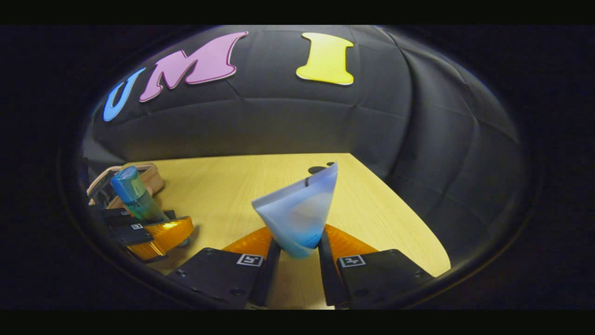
camera-to-spot at pixel (x=398, y=127) distance = 0.40m
nearer of the spot at pixel (x=383, y=200) and the spot at pixel (x=415, y=186) = the spot at pixel (x=383, y=200)
the spot at pixel (x=338, y=233) z distance from camera = 0.12m
